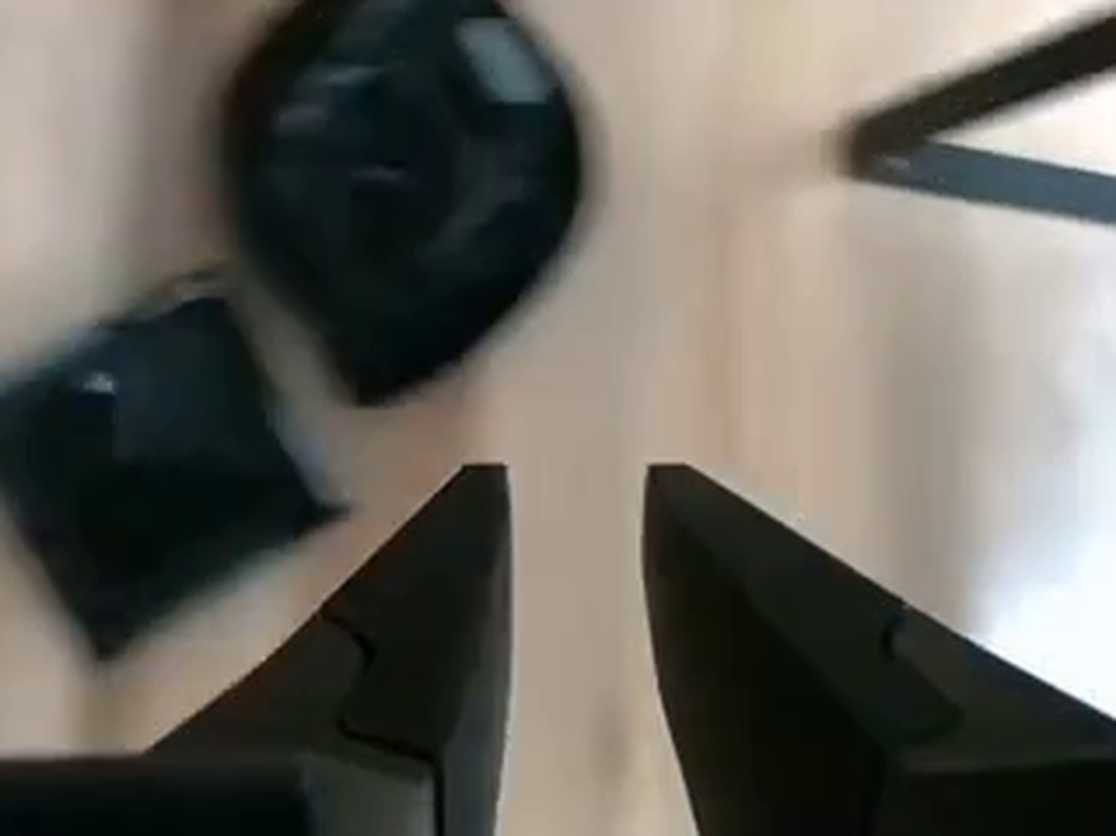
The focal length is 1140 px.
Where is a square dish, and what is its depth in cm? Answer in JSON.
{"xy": [145, 484], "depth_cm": 23.6}
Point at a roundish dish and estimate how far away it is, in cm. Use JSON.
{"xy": [404, 155], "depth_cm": 24.6}
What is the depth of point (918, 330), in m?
0.328
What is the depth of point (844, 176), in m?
0.324
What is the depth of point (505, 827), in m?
0.266
